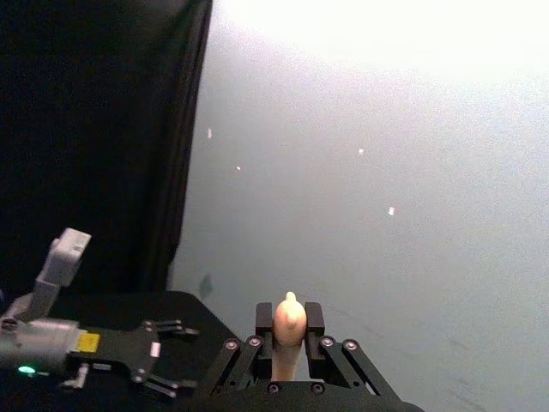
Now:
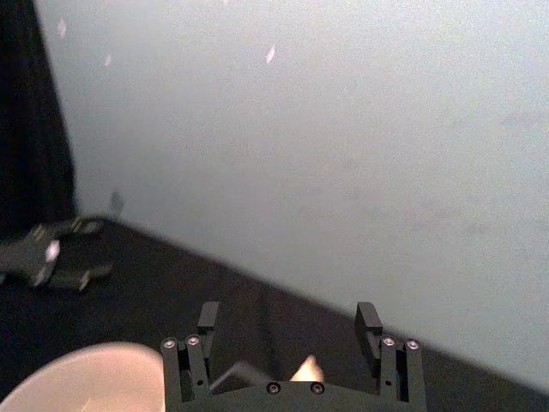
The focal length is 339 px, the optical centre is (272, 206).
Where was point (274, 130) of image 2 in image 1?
[378, 279]
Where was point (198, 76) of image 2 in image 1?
[315, 207]
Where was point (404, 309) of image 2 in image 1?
out of view
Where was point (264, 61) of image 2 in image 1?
[383, 214]
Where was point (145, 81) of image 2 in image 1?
[265, 194]
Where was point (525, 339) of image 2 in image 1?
out of view
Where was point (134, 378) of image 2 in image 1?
out of view
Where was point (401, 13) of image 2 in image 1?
[540, 215]
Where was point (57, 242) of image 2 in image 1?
[159, 340]
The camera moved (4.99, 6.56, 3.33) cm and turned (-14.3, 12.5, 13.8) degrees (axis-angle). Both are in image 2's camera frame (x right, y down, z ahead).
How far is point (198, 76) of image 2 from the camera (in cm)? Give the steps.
In image 1: (315, 207)
Lens distortion: small
With the camera's turn undone = (315, 207) rotated by (14.3, -12.5, -13.8) degrees = (230, 120)
Shift in y = 120 - 76 = 44 px
Pixels from centre = 120 - 206 = -86 px
Depth = (focal length * move down - pixels from centre * move ahead) / shift = (339 * 6.56 - (-86) * 3.33) / 44 = (2223.84 - (-286.38)) / 44 = 2510.22 / 44 = 57.1 cm
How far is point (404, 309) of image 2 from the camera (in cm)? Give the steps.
In image 1: out of view, so can't triangulate
Estimated depth: about 45.1 cm
